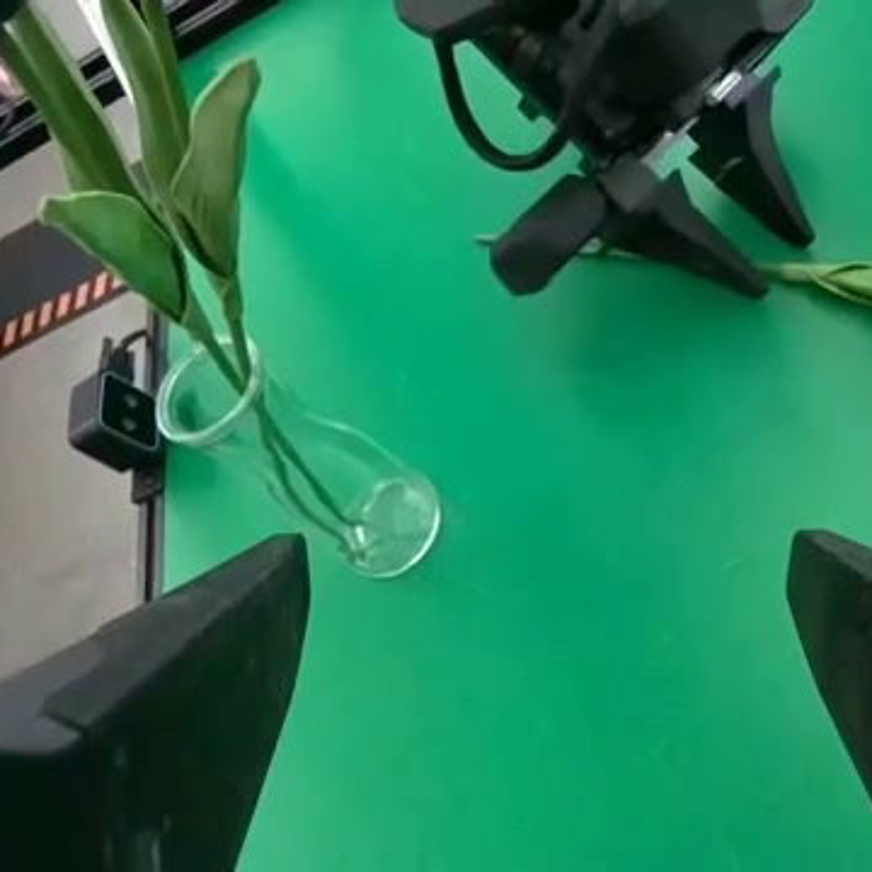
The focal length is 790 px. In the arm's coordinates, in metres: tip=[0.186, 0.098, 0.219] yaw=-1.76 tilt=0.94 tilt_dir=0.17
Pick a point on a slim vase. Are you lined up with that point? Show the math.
Slim vase: at (362, 505)
Where the gripper would land if it went straight down: (787, 753)
Offset right in the picture ≈ -0.190 m
Offset up in the picture ≈ 0.130 m
Picture right, in the arm's axes = (cos(yaw), sin(yaw)) = (cos(-1.76), sin(-1.76)) = (-0.188, -0.982)
Picture up, in the arm's axes = (-sin(yaw), cos(yaw)) = (0.982, -0.188)
Move = offset right × picture right + offset up × picture up = -0.190 × (-0.188, -0.982) + 0.130 × (0.982, -0.188) = (0.163, 0.162) m
Target = tip + move = (0.186, 0.098) + (0.163, 0.162) = (0.349, 0.260) m
Length of the move = √(0.163² + 0.162²) = 0.230 m
Lined up (within 0.02 m)? 0.230 ≥ 0.02, so no
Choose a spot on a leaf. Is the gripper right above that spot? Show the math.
Leaf: at (105, 219)
Where the gripper would land if it went straight down: (787, 753)
Offset right in the picture ≈ -0.083 m
Offset up in the picture ≈ 0.075 m
Picture right, in the arm's axes = (cos(yaw), sin(yaw)) = (cos(-1.76), sin(-1.76)) = (-0.188, -0.982)
Picture up, in the arm's axes = (-sin(yaw), cos(yaw)) = (0.982, -0.188)
Move = offset right × picture right + offset up × picture up = -0.083 × (-0.188, -0.982) + 0.075 × (0.982, -0.188) = (0.089, 0.067) m
Target = tip + move = (0.186, 0.098) + (0.089, 0.067) = (0.275, 0.165) m
Length of the move = √(0.089² + 0.067²) = 0.111 m
Lined up (within 0.02 m)? 0.111 ≥ 0.02, so no
